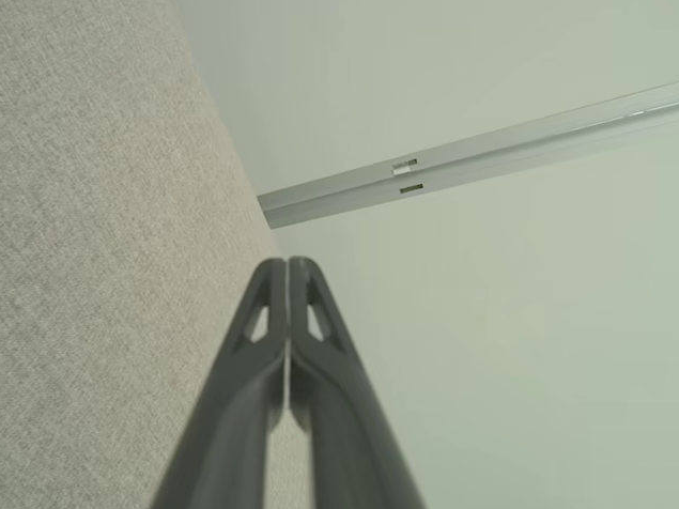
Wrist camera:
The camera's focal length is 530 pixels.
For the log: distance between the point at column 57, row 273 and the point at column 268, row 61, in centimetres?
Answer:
57.0 cm
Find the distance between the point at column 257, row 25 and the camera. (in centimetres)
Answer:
66.6 cm
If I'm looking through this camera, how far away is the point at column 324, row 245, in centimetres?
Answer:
86.0 cm
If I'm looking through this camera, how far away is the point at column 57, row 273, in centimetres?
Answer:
18.9 cm
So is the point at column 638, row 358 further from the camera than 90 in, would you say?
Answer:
no
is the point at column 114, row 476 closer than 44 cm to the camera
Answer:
yes
